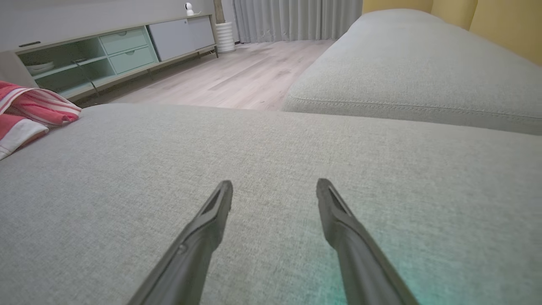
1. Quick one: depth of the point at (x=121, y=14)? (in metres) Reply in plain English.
From the viewpoint of this photo, the point at (x=121, y=14) is 1.909 metres away.
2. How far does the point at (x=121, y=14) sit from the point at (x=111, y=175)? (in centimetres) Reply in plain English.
Taking depth into account, the point at (x=111, y=175) and the point at (x=121, y=14) are 261.4 centimetres apart.
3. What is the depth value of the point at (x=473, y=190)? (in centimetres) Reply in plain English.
The point at (x=473, y=190) has a depth from the camera of 12.9 centimetres.
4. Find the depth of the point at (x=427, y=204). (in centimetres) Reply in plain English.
Relative to the camera, the point at (x=427, y=204) sits at a depth of 12.3 centimetres.
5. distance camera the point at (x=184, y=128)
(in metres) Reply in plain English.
From the viewpoint of this photo, the point at (x=184, y=128) is 0.253 metres away.
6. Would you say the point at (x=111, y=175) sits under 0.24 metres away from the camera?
Yes.
